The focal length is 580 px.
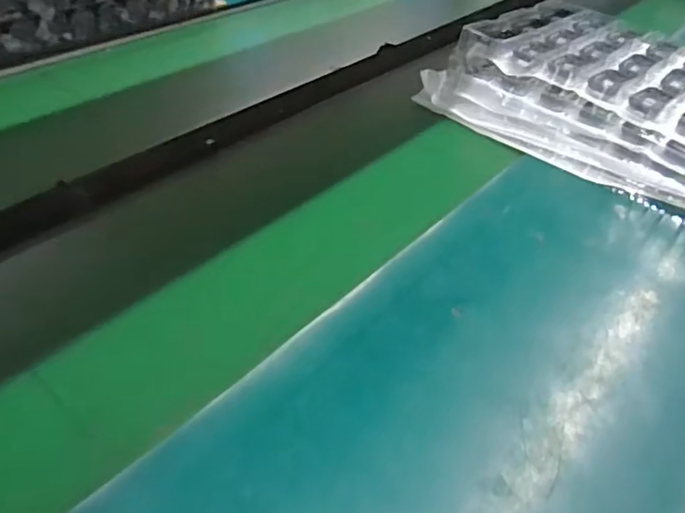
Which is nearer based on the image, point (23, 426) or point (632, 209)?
point (23, 426)

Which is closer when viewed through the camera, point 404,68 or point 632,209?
point 632,209

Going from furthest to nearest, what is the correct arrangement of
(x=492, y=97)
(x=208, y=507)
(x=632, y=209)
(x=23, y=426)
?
(x=492, y=97), (x=632, y=209), (x=23, y=426), (x=208, y=507)

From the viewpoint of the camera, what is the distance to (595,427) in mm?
460

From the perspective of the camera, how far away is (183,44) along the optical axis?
39.66 inches

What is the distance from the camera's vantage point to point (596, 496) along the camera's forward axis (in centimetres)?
41.8

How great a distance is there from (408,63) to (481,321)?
0.578 metres

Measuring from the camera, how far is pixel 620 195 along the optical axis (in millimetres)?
678

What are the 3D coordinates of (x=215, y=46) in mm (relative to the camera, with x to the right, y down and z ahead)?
(-214, -369, 1046)

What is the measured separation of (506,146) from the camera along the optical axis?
0.762 meters

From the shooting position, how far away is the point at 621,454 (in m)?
0.441

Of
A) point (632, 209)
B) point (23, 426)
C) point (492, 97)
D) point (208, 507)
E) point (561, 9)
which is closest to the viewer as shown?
point (208, 507)

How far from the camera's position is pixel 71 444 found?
50.4 centimetres

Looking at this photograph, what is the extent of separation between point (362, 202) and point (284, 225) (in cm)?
9.4

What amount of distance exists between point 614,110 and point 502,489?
0.485 meters

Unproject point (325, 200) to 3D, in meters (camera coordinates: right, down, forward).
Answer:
(-0.016, -0.065, 0.683)

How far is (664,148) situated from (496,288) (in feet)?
0.977

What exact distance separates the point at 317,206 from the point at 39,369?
0.305 metres

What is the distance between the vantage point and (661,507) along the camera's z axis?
1.330ft

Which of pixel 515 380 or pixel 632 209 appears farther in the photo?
pixel 632 209

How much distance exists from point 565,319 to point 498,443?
156 mm

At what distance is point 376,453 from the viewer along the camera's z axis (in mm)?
450

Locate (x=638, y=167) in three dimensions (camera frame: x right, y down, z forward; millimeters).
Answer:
(367, -109, 669)
